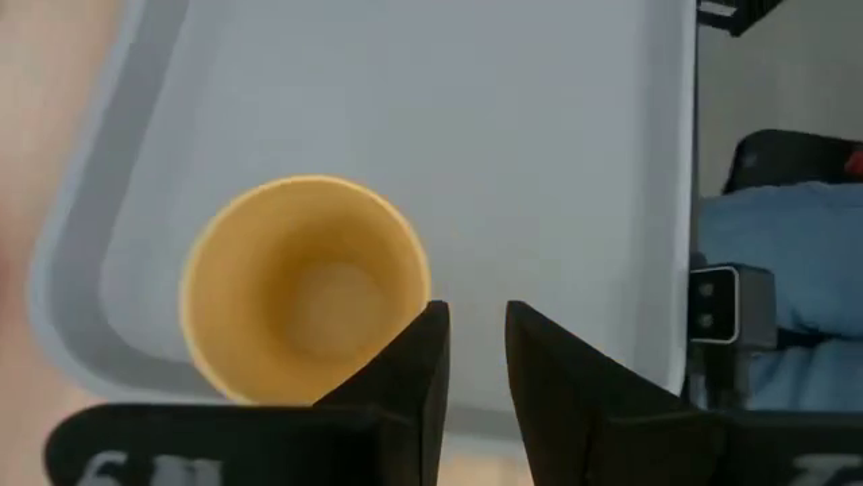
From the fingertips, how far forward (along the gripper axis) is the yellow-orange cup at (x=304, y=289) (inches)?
4.4 inches
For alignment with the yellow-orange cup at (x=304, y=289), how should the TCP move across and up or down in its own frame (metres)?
left 0.080 metres, then down 0.044 metres
